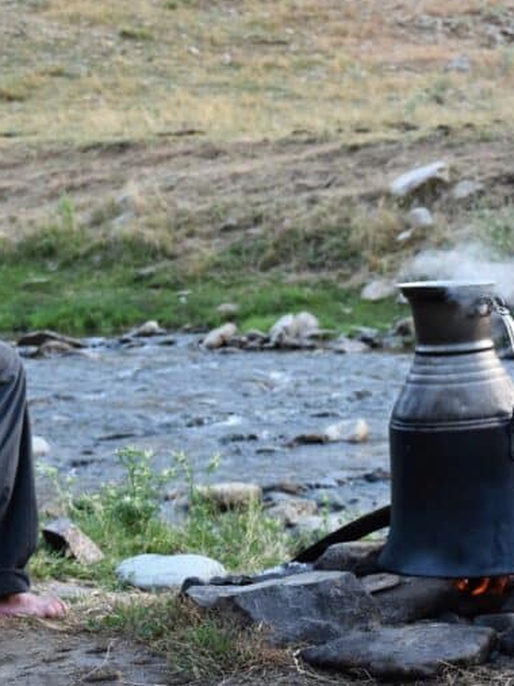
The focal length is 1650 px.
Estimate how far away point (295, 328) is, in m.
11.312
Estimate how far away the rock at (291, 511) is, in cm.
636.3
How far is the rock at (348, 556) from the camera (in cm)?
420.7
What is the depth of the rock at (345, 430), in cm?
823.4
